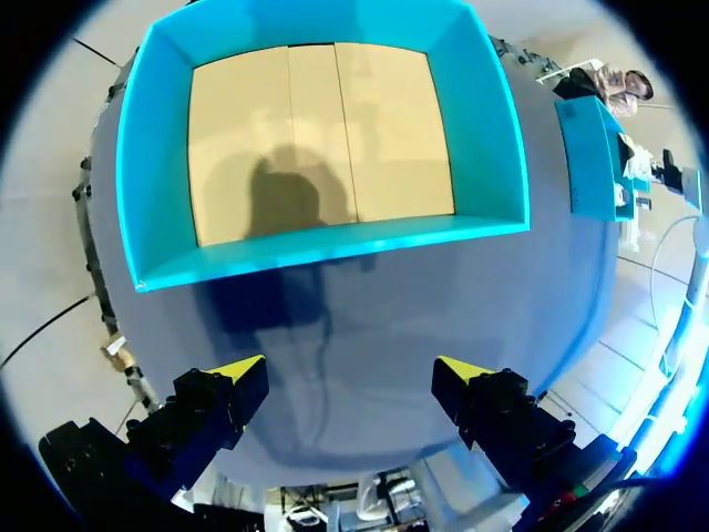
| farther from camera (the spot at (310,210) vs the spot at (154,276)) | The spot at (310,210). |
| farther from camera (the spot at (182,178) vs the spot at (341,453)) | The spot at (341,453). |
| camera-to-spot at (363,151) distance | 270 millimeters. |
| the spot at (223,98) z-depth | 210 millimeters. |
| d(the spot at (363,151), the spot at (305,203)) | 100 millimeters. |
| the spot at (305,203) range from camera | 275 millimeters. |
